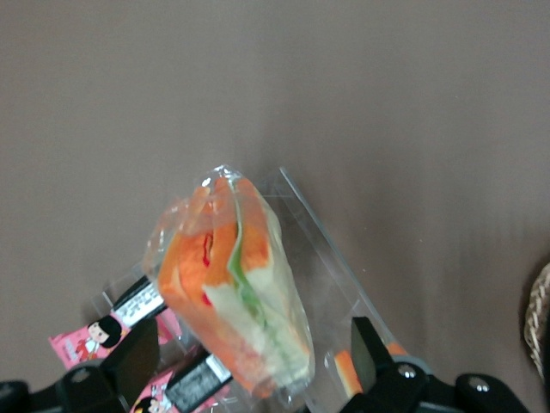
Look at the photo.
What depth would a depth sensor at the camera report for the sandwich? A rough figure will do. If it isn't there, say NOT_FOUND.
133 mm
